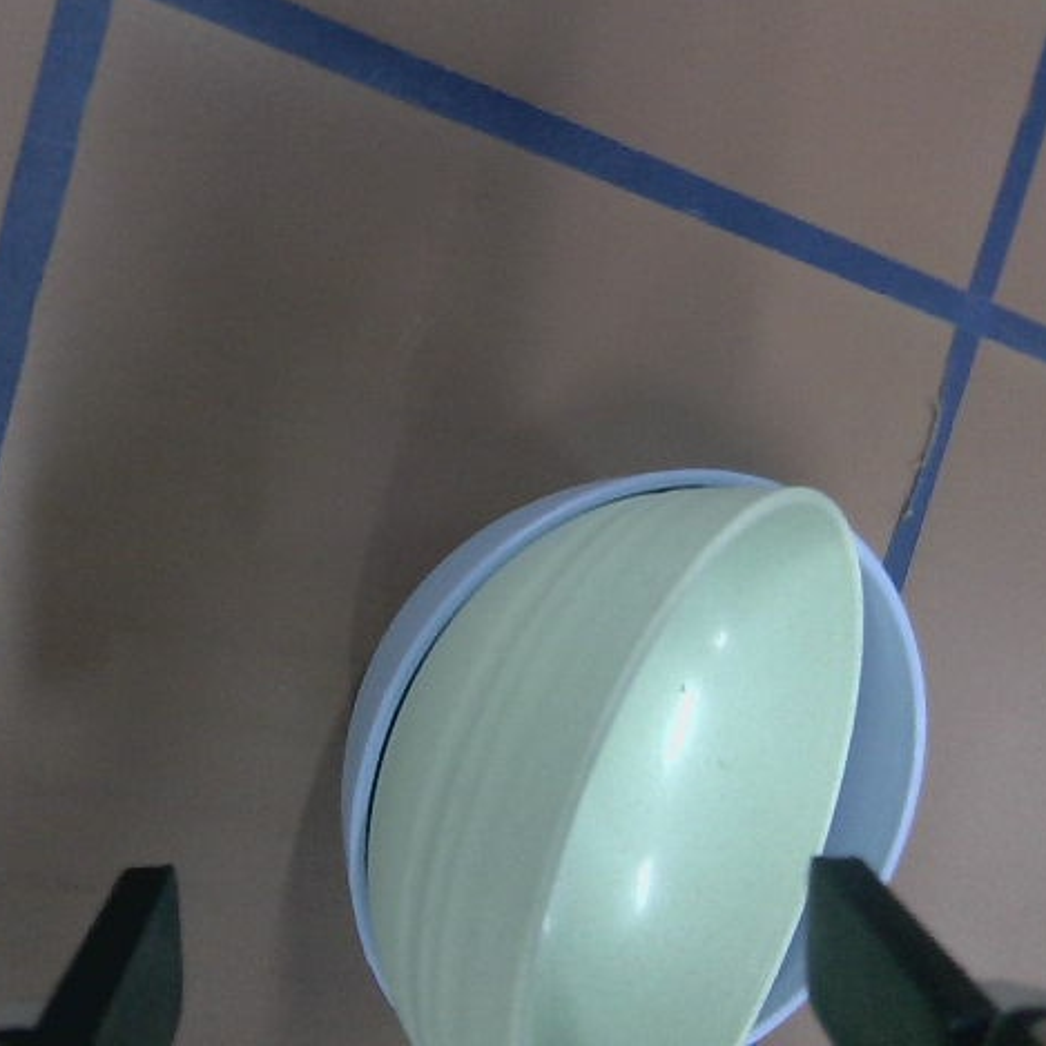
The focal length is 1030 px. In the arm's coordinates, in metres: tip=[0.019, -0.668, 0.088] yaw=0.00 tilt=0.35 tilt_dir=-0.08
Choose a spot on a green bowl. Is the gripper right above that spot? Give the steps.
Green bowl: at (643, 781)
Spot straight below the gripper: (485, 885)
Error right in the image ≈ 0.074 m
Error up in the image ≈ -0.022 m (measured parallel to the ground, though from here the point appears above the landing spot)
Image right, in the arm's axes = (cos(yaw), sin(yaw)) = (cos(0.00), sin(0.00)) = (1.000, 0.000)
Image up, in the arm's axes = (-sin(yaw), cos(yaw)) = (0.000, 1.000)
Move = error right × image right + error up × image up = 0.074 × (1.000, 0.000) + (-0.022) × (0.000, 1.000) = (0.074, -0.022) m
Goal = tip + move = (0.019, -0.668) + (0.074, -0.022) = (0.093, -0.690) m
Distance to move = √(0.074² + (-0.022)²) = 0.077 m
Lined up (within 0.02 m)? 0.077 ≥ 0.02, so no
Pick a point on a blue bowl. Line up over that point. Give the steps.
Blue bowl: at (404, 685)
Spot straight below the gripper: (485, 885)
Error right in the image ≈ 0.000 m
Error up in the image ≈ 0.023 m
Image right, in the arm's axes = (cos(yaw), sin(yaw)) = (cos(0.00), sin(0.00)) = (1.000, 0.000)
Image up, in the arm's axes = (-sin(yaw), cos(yaw)) = (0.000, 1.000)
Move = error right × image right + error up × image up = 0.000 × (1.000, 0.000) + 0.023 × (0.000, 1.000) = (0.000, 0.023) m
Goal = tip + move = (0.019, -0.668) + (0.000, 0.023) = (0.019, -0.645) m
Distance to move = √(0.000² + 0.023²) = 0.023 m
Lined up before moving (within 0.02 m)? 0.023 ≥ 0.02, so no
